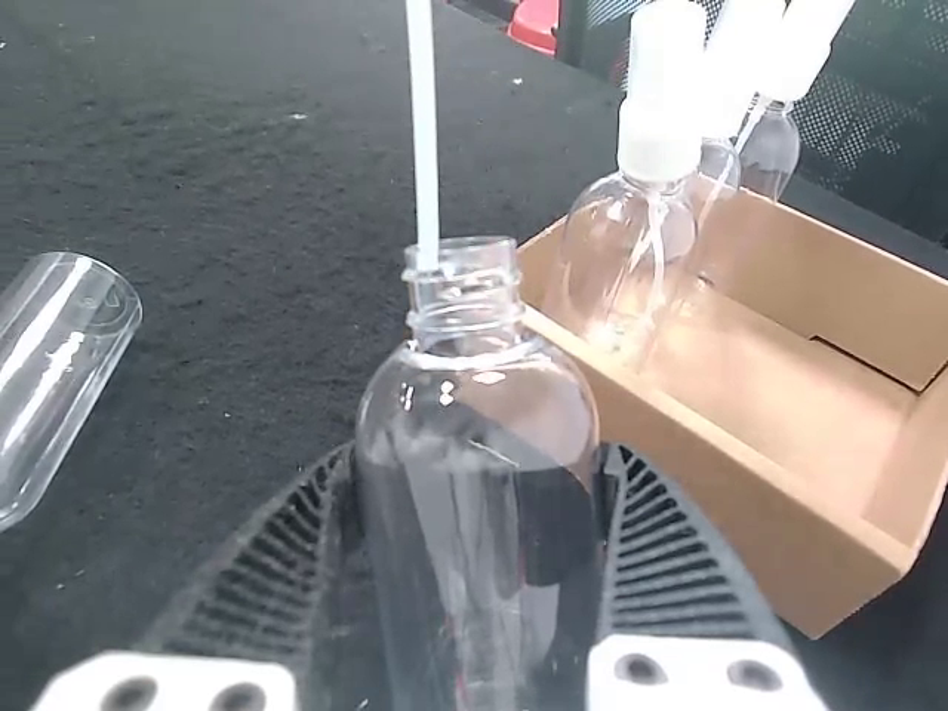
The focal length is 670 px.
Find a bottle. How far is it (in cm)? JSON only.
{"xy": [479, 425], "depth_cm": 11.6}
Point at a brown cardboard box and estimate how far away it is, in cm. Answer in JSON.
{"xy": [788, 396], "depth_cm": 27.5}
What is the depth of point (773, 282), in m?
0.296
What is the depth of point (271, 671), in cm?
8.1
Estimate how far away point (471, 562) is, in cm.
11.8
